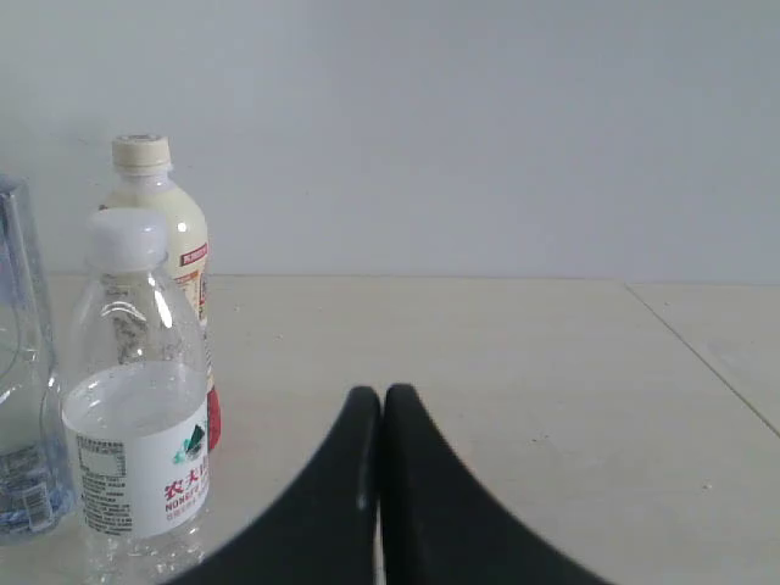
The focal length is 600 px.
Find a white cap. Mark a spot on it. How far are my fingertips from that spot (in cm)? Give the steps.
Where the fingertips would meet: at (385, 427), depth ≈ 12.0 cm
White cap: at (128, 238), depth ≈ 24.8 cm
Ahead = object depth - fingertip depth = 24.8 - 12.0 = 12.8 cm
Right of the fingertips ≈ -10.6 cm
Down from the fingertips ≈ -4.4 cm
Distance = sqrt(ahead^2 + right^2 + down^2) = sqrt(12.8^2 + (-10.6)^2 + (-4.4)^2) = 17.2 cm
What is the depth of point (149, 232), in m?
0.25
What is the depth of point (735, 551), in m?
0.36
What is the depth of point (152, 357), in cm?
26.6
